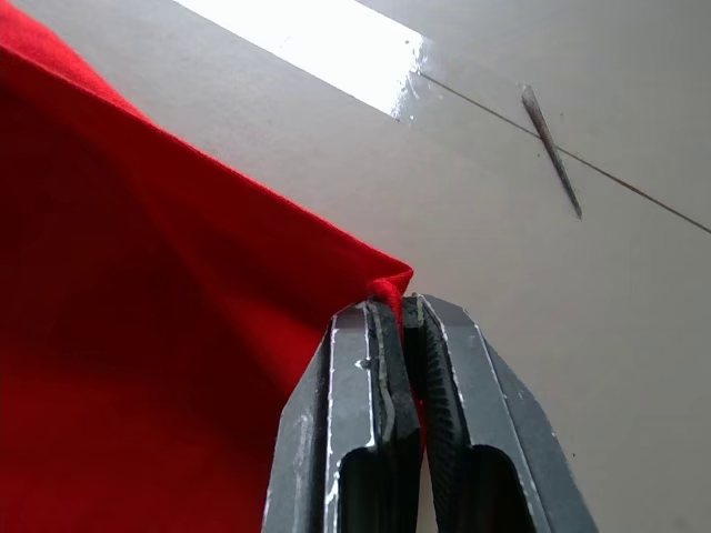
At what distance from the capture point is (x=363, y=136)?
170 millimetres

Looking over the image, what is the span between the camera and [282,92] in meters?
0.175

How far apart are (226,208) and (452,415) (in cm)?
7.8

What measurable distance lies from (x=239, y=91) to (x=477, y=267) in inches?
4.50

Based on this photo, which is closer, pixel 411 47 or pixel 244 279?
pixel 244 279

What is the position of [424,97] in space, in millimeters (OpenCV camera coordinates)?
(29, -71, 184)

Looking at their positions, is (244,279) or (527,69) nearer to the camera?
(244,279)

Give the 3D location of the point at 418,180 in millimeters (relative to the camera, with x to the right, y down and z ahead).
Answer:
(23, -31, 164)

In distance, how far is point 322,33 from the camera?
19.3 centimetres

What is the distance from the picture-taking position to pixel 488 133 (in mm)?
180

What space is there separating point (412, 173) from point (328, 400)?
4.64 inches

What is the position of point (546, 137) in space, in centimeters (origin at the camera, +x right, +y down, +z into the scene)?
(8.0, -5.4, 18.3)

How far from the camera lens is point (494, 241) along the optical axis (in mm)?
156

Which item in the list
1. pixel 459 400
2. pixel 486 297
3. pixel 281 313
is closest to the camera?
pixel 459 400

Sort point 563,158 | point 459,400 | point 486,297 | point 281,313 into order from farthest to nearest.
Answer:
point 563,158 > point 486,297 > point 281,313 > point 459,400

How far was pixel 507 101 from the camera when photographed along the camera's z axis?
190mm

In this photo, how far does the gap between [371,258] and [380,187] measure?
0.063 meters

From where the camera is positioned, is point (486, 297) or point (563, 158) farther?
point (563, 158)

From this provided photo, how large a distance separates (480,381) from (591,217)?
0.128m

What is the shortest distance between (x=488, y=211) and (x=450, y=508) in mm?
118

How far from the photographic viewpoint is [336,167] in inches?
6.36

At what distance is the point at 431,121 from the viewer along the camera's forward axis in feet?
0.586

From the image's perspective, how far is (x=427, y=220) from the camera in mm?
156
